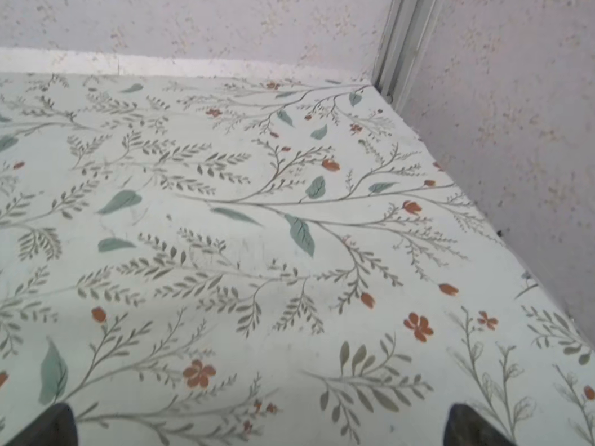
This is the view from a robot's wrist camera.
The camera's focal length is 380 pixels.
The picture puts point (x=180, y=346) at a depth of 195 mm.
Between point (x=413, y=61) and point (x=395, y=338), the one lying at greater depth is point (x=413, y=61).
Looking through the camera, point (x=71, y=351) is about 182 mm away.
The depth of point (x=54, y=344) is 182 mm.
